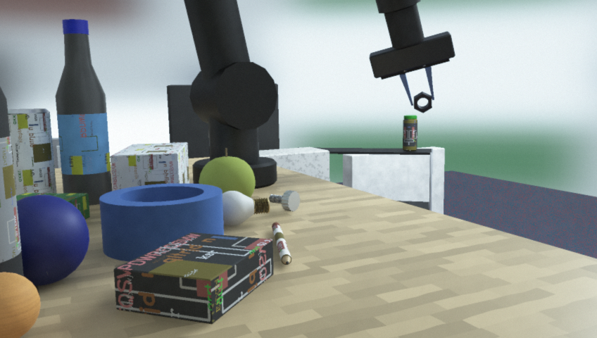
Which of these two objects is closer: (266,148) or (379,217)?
(379,217)

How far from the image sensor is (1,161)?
330 mm

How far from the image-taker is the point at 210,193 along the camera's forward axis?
49.9 centimetres

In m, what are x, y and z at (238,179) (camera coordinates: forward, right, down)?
(0.629, -0.070, 0.012)

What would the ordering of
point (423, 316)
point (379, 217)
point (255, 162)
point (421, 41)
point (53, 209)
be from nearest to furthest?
1. point (423, 316)
2. point (53, 209)
3. point (379, 217)
4. point (255, 162)
5. point (421, 41)

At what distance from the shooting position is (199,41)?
2.510ft

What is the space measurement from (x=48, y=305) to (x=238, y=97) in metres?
0.447

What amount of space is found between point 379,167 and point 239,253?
2579mm

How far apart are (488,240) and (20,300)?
0.384 m

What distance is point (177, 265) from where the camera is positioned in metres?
0.355

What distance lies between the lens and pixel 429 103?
0.989m

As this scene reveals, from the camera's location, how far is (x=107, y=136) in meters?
0.705

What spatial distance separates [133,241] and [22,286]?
147 millimetres

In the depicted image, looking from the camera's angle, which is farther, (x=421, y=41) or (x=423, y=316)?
(x=421, y=41)

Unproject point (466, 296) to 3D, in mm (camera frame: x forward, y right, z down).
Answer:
(368, 113, 86)

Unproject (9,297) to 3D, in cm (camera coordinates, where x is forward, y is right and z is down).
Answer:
(29.9, -15.9, 7.1)

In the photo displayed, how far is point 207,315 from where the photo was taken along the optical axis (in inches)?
13.06

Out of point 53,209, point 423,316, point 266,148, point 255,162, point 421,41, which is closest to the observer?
point 423,316

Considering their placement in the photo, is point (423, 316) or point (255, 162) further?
point (255, 162)

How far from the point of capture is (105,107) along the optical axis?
2.296 feet

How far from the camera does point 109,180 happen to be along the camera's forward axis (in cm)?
71.1

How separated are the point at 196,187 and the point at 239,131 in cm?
26.6

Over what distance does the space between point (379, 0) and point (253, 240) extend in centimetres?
63.6
